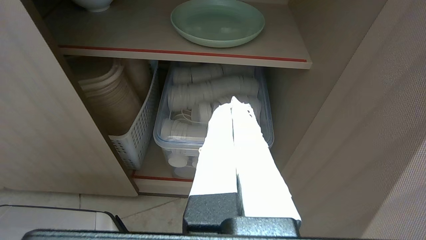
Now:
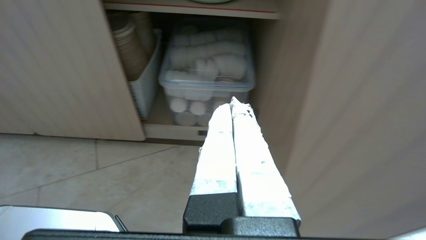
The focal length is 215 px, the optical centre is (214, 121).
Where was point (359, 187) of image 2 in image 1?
out of view
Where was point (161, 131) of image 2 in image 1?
[157, 186]
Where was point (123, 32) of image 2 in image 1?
[108, 78]
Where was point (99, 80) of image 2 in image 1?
[75, 144]
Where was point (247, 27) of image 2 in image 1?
hidden
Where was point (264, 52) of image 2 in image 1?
[286, 101]
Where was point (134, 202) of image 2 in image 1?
out of view
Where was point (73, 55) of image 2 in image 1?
[36, 120]
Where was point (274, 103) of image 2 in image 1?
[303, 180]
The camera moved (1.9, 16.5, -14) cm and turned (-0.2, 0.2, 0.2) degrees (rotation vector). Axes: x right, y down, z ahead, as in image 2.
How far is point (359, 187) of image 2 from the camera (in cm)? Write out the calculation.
Match in image 1: out of view, so can't triangulate
Depth ≈ 26.8 cm
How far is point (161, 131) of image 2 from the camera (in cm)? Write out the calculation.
Match in image 1: (157, 186)
Lens distortion: small
Corrected for the turn = (157, 186) rotated by (0.2, -0.2, -0.2) degrees = (156, 185)
Parallax in y = 185 - 131 = 54 px
Pixels from centre = 185 - 121 = 64 px
Depth = (focal length × move down - pixels from centre × move ahead) / parallax = (215 × 16.5 - 64 × (-14)) / 54 = (3547.5 - (-896)) / 54 = 4443.5 / 54 = 82.3 cm
